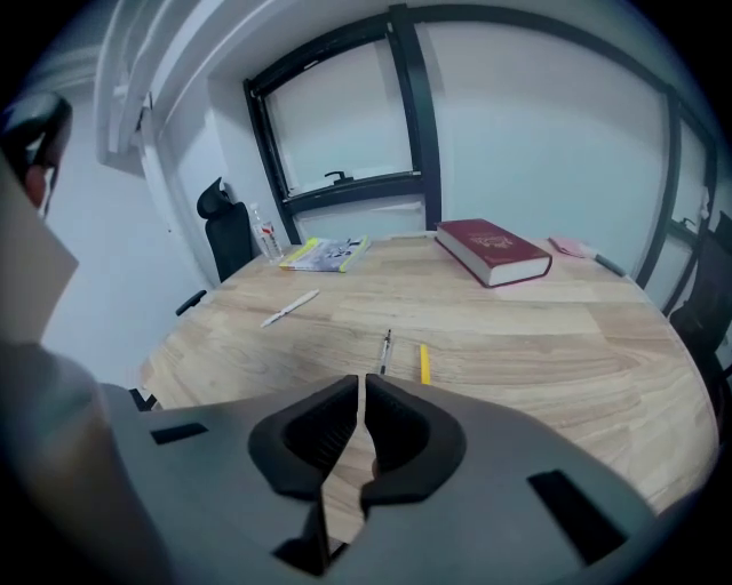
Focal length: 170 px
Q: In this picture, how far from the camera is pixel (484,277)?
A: 28.9 cm
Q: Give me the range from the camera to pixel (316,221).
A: 108.6 cm
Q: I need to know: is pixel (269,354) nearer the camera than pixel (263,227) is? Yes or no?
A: yes
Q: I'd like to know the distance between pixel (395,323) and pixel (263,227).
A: 57.6 cm
